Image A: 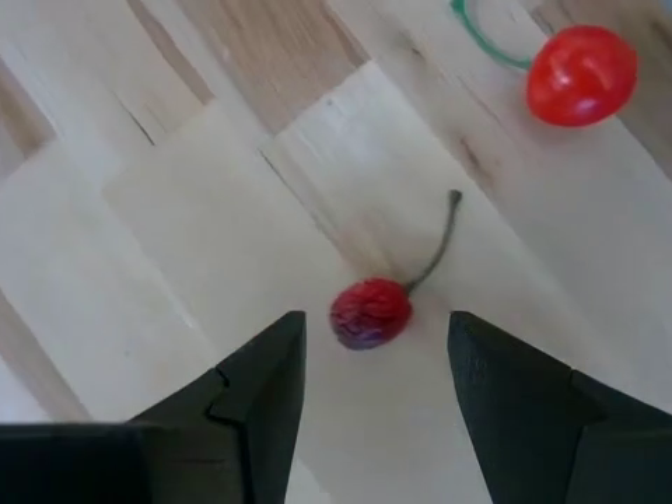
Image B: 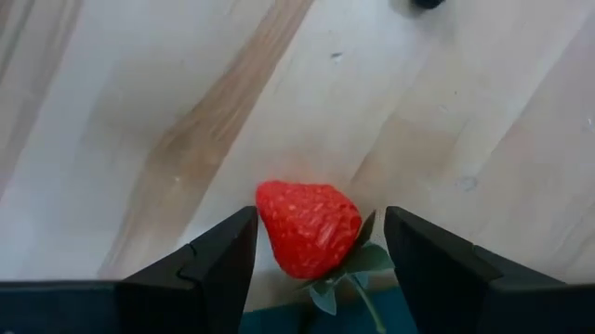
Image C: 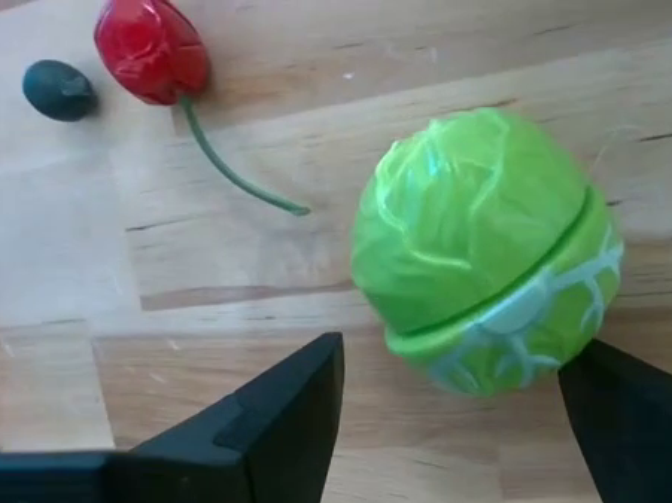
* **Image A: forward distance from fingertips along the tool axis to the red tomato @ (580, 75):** 21 millimeters
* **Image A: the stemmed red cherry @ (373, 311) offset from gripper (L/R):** Left 3 millimeters
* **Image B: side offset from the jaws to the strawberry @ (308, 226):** Left 8 millimeters
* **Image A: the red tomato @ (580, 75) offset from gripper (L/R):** Right 47 millimeters
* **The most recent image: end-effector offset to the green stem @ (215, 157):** Left 60 millimeters, up 39 millimeters, forward 31 millimeters
